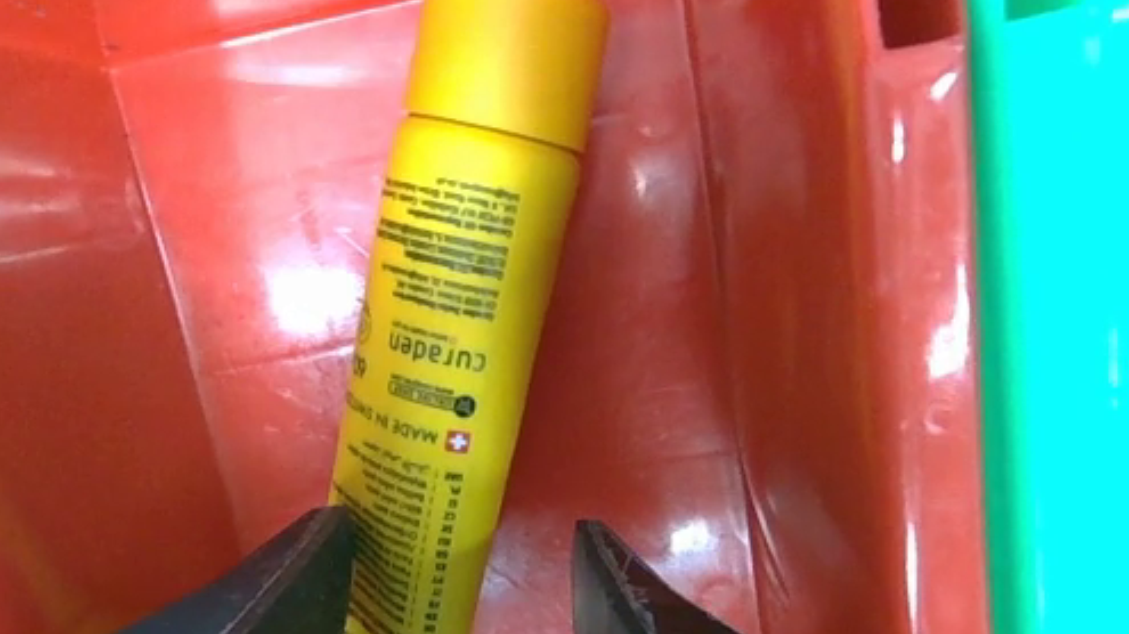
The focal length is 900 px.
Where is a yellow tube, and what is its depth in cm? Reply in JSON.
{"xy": [509, 42], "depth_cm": 12.5}
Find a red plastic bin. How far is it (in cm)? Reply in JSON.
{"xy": [78, 110], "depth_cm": 14.8}
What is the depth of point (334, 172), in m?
0.160
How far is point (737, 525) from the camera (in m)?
0.172
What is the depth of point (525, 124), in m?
0.128
